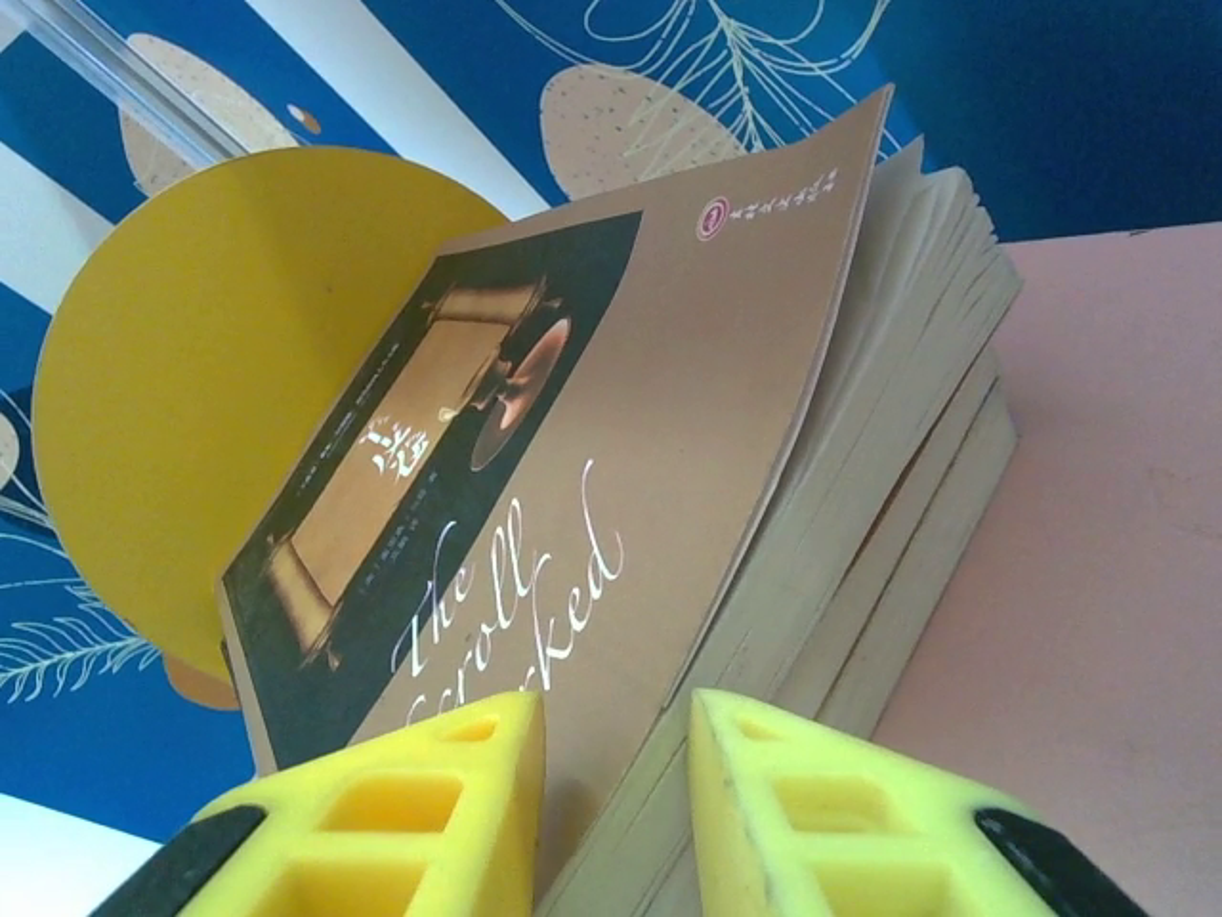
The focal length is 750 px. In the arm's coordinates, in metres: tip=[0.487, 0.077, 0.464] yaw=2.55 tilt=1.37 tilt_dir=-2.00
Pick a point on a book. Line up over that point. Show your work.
Book: at (604, 469)
Where the gripper would land: (617, 727)
Offset right in the image ≈ 0.002 m
Offset up in the image ≈ 0.042 m
Image right, in the arm's axes = (cos(yaw), sin(yaw)) = (cos(2.55), sin(2.55)) = (-0.830, 0.558)
Image up, in the arm's axes = (-sin(yaw), cos(yaw)) = (-0.558, -0.830)
Move = offset right × image right + offset up × image up = 0.002 × (-0.830, 0.558) + 0.042 × (-0.558, -0.830) = (-0.025, -0.034) m
New position = tip + move = (0.487, 0.077) + (-0.025, -0.034) = (0.462, 0.043) m
Distance to move = √((-0.025)² + (-0.034)²) = 0.042 m
Lined up before the move (within 0.02 m)? 0.042 ≥ 0.02, so no
